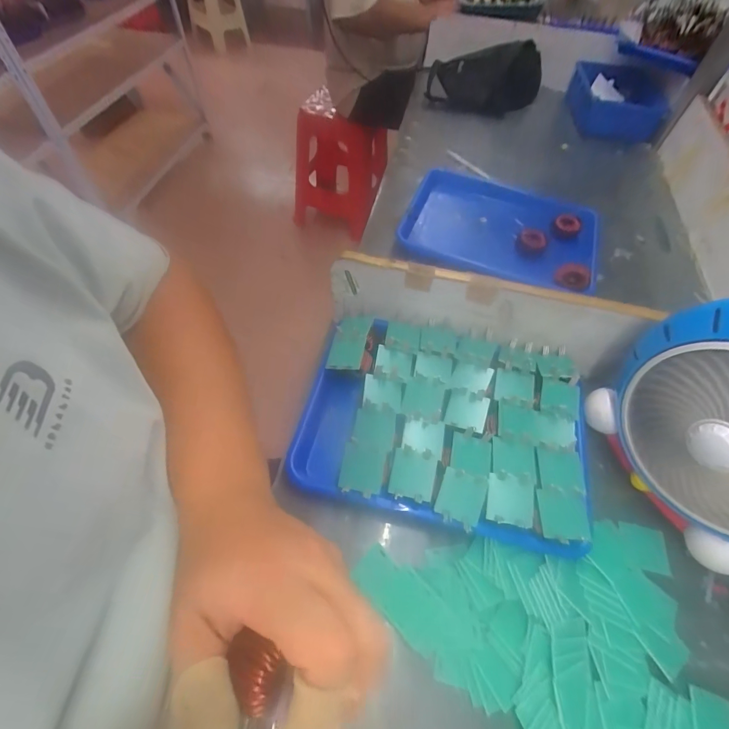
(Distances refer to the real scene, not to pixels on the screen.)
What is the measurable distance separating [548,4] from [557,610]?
2.734 m

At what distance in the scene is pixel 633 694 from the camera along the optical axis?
34.6 cm

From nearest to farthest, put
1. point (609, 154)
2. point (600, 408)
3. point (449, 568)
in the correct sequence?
point (449, 568) < point (600, 408) < point (609, 154)

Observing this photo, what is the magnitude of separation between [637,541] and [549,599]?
0.138 meters

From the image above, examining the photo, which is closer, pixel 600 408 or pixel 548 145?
pixel 600 408

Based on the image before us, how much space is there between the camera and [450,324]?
520mm

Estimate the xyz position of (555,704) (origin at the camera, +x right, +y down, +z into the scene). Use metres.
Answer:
(0.163, 0.291, 0.332)

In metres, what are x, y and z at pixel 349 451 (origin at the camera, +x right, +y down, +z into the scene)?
(-0.016, 0.093, 0.416)

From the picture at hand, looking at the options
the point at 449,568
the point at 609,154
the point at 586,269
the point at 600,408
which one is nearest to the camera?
the point at 449,568

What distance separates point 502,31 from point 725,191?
916 mm

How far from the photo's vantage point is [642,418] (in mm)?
424

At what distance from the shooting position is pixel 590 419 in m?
0.479

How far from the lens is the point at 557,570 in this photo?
0.388 metres

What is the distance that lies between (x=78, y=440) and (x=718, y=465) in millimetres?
494

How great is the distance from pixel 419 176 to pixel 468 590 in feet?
2.435

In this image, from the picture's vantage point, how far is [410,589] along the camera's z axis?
0.382m

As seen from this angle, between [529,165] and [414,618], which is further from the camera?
[529,165]

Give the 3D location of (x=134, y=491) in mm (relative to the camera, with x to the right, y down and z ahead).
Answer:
(-131, 72, 221)

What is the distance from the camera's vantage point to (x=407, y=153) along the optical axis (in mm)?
846

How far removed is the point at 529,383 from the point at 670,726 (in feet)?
1.069

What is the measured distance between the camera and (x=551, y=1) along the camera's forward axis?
201.7cm

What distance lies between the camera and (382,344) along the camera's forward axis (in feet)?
1.650

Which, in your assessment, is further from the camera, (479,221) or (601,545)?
(479,221)
